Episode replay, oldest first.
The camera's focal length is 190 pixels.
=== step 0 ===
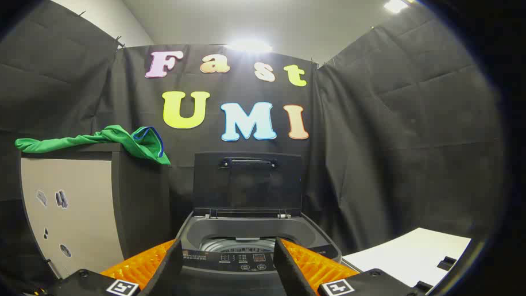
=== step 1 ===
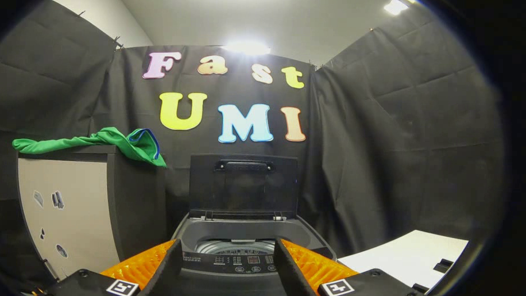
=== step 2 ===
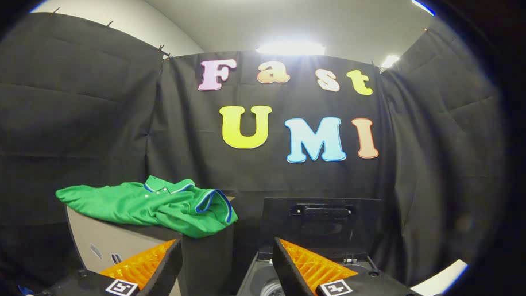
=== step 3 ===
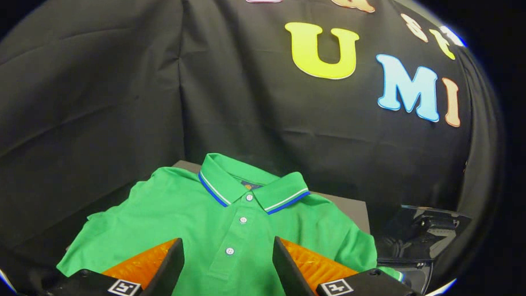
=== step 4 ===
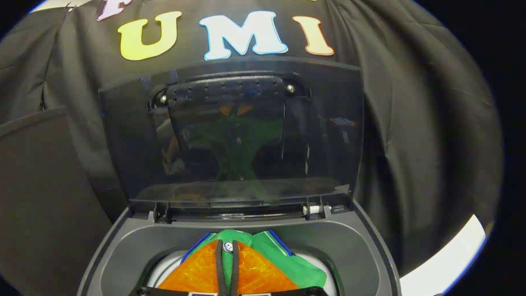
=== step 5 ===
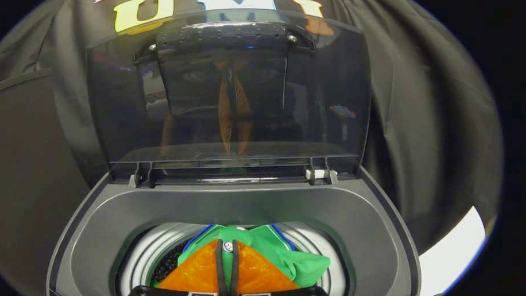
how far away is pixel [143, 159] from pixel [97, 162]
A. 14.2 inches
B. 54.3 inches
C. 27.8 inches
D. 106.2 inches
C
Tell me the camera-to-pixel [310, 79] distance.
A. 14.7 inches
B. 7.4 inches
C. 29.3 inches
B
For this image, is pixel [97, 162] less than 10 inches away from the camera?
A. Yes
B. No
B
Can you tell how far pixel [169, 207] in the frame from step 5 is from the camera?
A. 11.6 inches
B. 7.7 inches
B
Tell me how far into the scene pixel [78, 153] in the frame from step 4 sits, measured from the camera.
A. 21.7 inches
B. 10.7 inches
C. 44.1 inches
A
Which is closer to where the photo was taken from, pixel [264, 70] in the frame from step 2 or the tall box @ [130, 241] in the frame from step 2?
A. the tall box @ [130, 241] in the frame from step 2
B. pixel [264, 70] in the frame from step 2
A
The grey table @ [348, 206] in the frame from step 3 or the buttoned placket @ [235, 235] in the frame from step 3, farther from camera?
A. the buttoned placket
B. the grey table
B
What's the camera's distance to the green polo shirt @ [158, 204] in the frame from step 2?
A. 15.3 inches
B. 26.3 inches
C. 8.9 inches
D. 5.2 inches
C
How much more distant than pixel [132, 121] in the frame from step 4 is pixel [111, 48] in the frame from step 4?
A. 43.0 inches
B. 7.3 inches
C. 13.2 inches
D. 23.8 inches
C
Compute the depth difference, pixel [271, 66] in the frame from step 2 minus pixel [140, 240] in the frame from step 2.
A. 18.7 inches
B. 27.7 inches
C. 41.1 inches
C
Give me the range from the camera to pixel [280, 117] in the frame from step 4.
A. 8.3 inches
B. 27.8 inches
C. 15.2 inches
A
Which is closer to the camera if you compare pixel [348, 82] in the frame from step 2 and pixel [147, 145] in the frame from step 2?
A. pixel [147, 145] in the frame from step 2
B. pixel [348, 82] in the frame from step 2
A
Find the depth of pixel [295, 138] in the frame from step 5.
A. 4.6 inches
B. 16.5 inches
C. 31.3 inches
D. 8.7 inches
D
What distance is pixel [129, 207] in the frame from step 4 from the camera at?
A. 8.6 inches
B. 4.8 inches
A
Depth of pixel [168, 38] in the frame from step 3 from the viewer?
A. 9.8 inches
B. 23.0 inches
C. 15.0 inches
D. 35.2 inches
B
